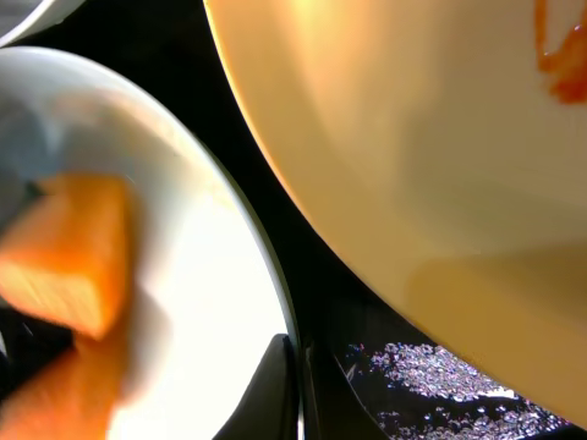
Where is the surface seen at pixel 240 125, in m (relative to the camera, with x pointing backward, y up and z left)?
(-0.111, 0.026, 0.015)

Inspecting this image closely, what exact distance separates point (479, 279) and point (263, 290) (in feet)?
0.17

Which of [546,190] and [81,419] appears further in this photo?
[81,419]

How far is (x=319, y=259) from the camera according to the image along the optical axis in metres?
0.11

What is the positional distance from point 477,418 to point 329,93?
3.58 inches

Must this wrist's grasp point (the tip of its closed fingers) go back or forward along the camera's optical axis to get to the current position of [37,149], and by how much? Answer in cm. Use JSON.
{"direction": "forward", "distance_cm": 3.3}

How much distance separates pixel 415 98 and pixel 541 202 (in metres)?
0.04

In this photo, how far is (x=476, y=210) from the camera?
90mm

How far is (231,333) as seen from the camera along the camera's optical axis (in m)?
0.11

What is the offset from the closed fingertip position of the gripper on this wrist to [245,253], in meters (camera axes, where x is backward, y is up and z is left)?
(-0.011, 0.026, 0.011)

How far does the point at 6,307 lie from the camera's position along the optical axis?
0.376 feet

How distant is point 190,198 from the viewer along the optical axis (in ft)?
0.36

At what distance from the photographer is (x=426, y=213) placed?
94 mm

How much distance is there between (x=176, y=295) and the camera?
11.9 cm

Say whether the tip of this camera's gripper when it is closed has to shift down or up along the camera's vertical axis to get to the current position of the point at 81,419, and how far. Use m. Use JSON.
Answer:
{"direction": "down", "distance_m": 0.025}

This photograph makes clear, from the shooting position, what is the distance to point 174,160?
10.9cm

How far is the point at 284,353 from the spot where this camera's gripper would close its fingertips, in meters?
0.01

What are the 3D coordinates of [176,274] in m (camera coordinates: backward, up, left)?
(-0.118, -0.016, 0.035)

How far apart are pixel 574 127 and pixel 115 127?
113 millimetres

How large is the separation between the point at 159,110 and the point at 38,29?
0.163 ft

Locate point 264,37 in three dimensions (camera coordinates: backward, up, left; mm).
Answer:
(-94, 44, 7)

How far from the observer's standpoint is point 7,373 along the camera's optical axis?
112 millimetres

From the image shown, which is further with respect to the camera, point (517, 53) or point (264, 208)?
point (264, 208)

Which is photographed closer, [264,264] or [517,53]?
[517,53]

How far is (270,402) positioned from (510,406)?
6.9cm
